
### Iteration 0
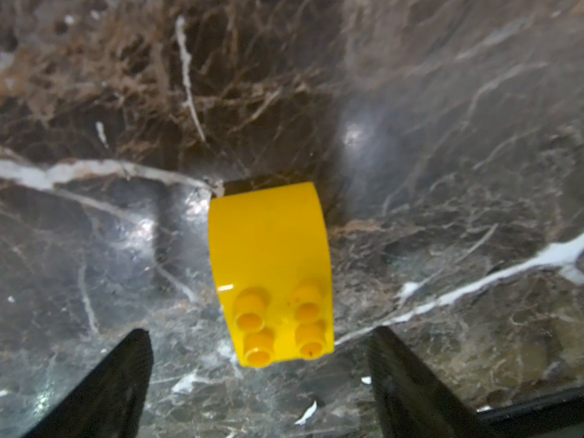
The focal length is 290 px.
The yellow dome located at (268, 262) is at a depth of 0.077 m.

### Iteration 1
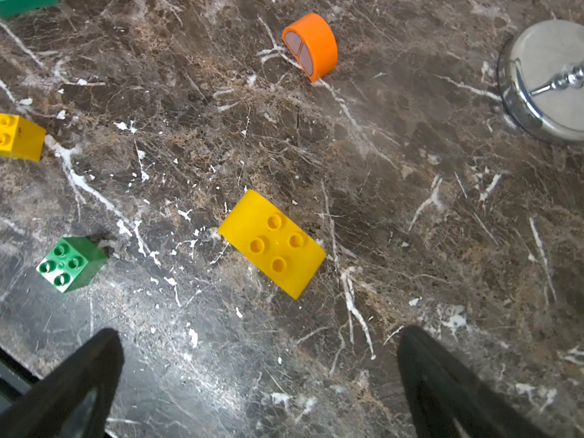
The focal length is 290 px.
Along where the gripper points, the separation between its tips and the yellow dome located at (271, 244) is 0.070 m.

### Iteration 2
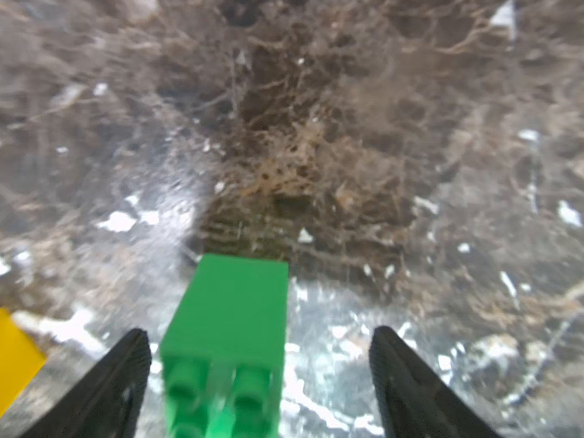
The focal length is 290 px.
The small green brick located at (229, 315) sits 0.021 m from the gripper's fingertips.

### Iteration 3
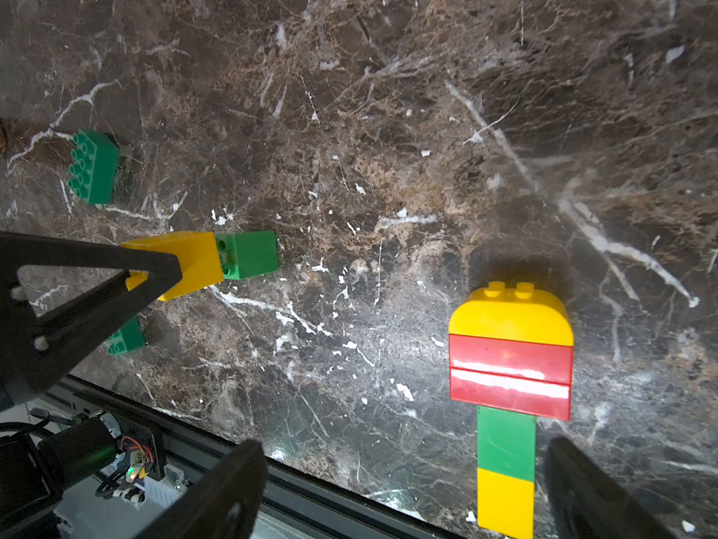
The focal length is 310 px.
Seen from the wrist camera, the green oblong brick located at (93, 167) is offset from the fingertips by 0.320 m to the left.
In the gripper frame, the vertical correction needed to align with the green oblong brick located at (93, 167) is 0.040 m up.

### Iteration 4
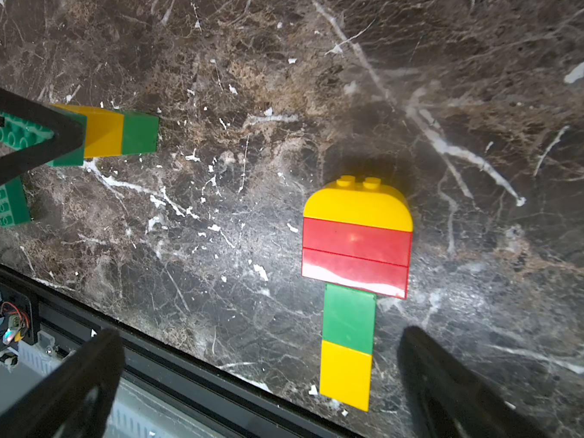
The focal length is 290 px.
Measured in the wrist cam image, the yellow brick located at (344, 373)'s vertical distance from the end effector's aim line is 0.104 m down.
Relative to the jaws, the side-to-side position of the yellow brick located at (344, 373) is 0.054 m to the right.
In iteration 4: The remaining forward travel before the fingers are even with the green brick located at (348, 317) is 0.066 m.
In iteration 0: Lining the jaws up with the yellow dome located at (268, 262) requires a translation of 0.002 m to the right and 0.035 m up.
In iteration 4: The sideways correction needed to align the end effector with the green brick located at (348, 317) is 0.054 m to the right.
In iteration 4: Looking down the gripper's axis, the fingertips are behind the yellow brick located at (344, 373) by 0.054 m.
